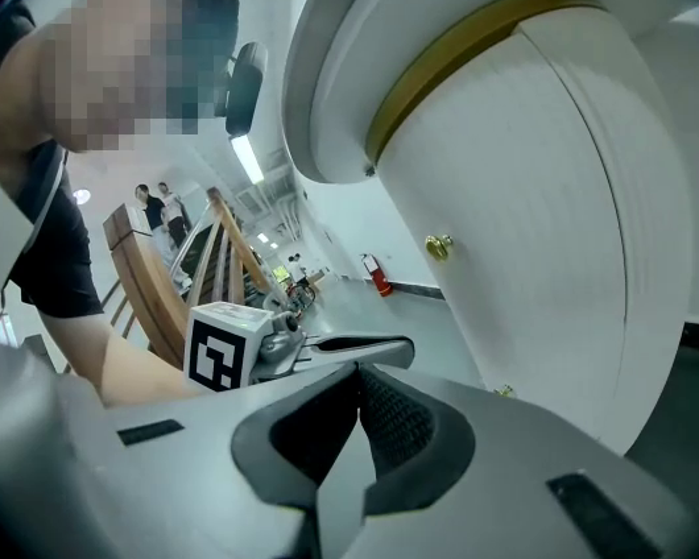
> Which of these two is further from the camera: the point at (245, 154), the point at (277, 195)?
point at (277, 195)
> What's the depth to the point at (350, 215), in meters? Digits only.
1.92
> For this image, determine the depth of the point at (409, 274). Measure in meters. Digits only.
1.46
> What distance separates the point at (198, 133) from the point at (388, 295), in meters? Digits only.
2.70
> How far is the point at (198, 133) from where the picture was taken, in meters? Digits only.
1.57
> Which is further into the scene, the point at (259, 174) or the point at (388, 295)?
point at (259, 174)
> What's the distance between the point at (245, 154) and the point at (277, 195), in meters? Digits only.
1.67
